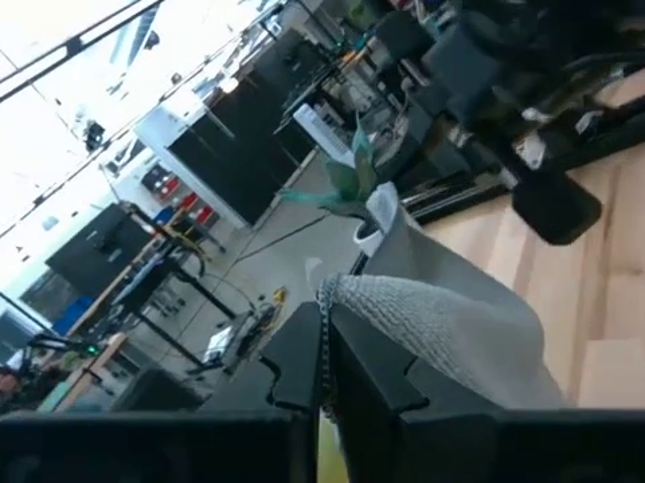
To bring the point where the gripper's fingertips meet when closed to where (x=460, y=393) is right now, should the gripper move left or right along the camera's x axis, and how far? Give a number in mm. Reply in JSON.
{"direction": "right", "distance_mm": 20}

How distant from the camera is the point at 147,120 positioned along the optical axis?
4680mm

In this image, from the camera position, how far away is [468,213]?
2.306ft

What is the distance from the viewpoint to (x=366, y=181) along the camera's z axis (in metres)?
0.68

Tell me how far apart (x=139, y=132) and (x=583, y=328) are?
500.1cm

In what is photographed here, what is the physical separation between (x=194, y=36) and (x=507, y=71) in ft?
16.92

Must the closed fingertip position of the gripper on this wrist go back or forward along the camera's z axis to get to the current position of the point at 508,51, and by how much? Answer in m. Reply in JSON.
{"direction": "forward", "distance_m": 0.110}

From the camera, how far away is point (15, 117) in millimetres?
3961

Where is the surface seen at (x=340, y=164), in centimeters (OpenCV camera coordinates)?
(2.5, -11.6, 66.3)

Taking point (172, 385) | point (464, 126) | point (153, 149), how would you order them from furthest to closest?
point (153, 149), point (172, 385), point (464, 126)

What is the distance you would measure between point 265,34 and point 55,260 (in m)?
3.41

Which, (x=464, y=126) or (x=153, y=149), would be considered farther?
(x=153, y=149)

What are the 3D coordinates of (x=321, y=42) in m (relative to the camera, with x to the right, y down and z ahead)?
(-0.017, -2.015, 4.416)

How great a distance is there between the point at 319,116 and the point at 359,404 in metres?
3.89

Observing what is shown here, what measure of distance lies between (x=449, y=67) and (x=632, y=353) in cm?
28.3

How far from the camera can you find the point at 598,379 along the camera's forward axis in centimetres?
37.0

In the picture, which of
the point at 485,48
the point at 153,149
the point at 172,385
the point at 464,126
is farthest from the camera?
the point at 153,149

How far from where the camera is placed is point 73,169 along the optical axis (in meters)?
4.38

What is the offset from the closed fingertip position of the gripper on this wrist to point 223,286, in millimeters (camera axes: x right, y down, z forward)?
(-1032, 447, 4336)

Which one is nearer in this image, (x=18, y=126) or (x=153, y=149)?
(x=18, y=126)

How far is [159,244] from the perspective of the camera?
3.21 m

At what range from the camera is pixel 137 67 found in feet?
15.15

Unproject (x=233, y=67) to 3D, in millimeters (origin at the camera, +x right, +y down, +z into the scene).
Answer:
(-1014, -1961, 4837)

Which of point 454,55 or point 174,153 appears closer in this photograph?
point 454,55

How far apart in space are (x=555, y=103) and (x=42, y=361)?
11.810 ft

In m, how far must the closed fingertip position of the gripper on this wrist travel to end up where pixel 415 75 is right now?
0.25

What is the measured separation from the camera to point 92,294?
2908 mm
